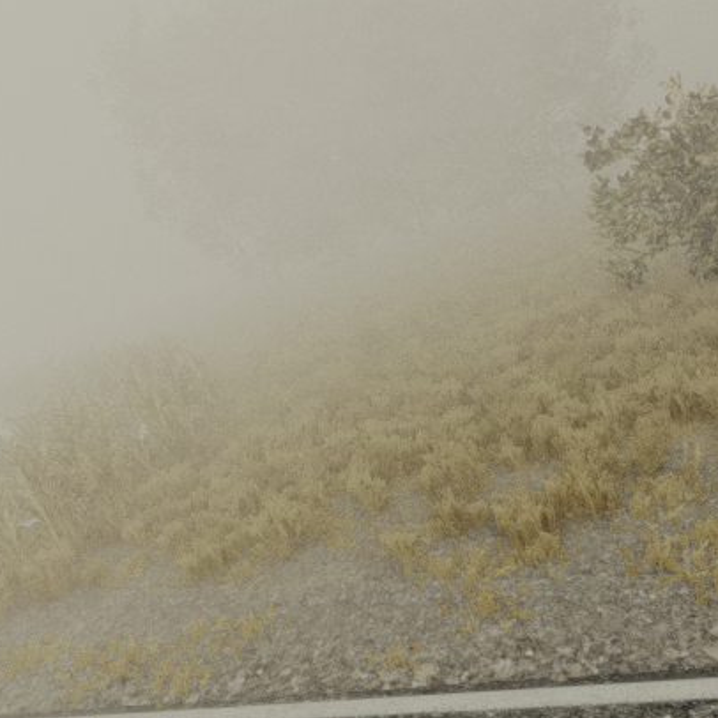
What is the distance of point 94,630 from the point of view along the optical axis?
640 centimetres

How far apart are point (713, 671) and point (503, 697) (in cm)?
135

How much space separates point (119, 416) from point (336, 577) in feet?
32.0

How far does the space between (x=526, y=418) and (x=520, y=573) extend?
2759 millimetres

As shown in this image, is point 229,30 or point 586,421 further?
point 229,30

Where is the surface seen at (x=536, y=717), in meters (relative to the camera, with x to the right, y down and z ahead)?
(1.15, 2.33, 3.67)

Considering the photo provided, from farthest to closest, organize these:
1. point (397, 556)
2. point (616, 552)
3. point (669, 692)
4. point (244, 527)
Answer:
point (244, 527), point (397, 556), point (616, 552), point (669, 692)

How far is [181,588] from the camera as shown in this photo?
6.72m

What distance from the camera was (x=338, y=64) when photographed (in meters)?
34.9

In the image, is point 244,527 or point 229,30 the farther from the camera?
point 229,30

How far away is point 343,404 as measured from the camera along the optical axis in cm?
1056

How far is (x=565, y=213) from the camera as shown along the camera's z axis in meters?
25.9

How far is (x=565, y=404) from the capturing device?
314 inches

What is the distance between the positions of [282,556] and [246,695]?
6.74ft

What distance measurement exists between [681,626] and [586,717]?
1.17 m

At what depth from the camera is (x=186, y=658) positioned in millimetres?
5452

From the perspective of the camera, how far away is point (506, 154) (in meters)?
32.1

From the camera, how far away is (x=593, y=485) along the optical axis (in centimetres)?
571

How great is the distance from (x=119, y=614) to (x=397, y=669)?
12.5 ft

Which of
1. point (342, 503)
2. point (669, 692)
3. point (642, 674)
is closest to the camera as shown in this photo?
point (669, 692)

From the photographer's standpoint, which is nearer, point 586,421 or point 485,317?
point 586,421

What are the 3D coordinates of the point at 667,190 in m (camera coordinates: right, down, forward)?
(5.91, -3.23, 11.41)
